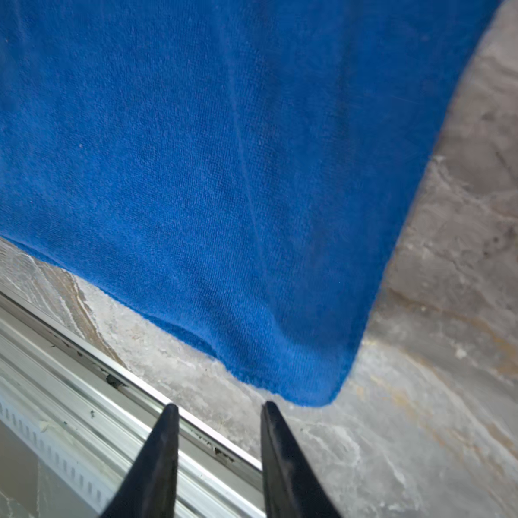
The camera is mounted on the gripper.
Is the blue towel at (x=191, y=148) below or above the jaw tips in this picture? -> above
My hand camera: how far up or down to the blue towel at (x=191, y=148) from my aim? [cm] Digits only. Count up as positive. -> 6.9
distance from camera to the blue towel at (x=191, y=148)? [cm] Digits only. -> 12.9
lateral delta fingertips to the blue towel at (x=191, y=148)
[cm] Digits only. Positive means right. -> -1.1
